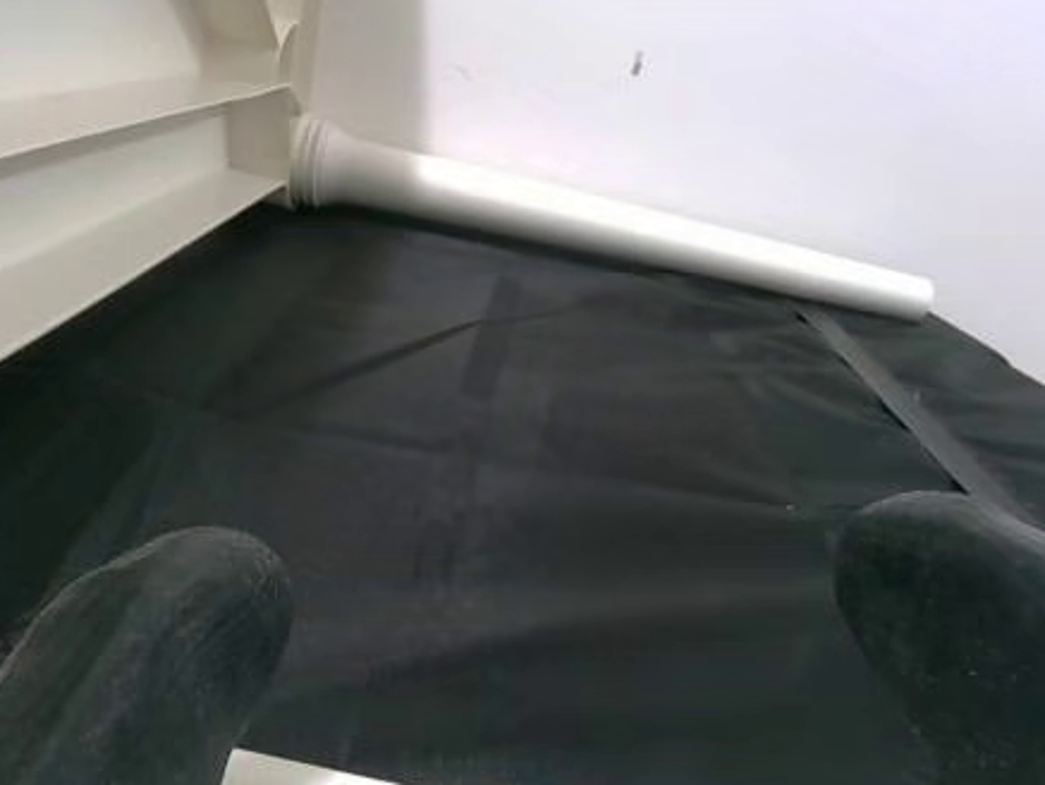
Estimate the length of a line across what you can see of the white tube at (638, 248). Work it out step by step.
Physical span ≈ 35.6 cm
Opposite edges: (295, 158), (913, 320)
Span in the image = sqrt((913 - 295)^2 + (320 - 158)^2) = 639 px
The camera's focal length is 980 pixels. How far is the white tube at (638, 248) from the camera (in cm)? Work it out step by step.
Depth = focal length * physical span / span in the image = 980 * 35.6 / 639 = 54.6 cm
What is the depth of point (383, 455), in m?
0.273
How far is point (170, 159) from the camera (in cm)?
43.2
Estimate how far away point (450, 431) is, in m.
0.298
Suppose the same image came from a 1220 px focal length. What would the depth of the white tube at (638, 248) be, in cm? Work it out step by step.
Depth = focal length * physical span / span in the image = 1220 * 35.6 / 639 = 68.0 cm
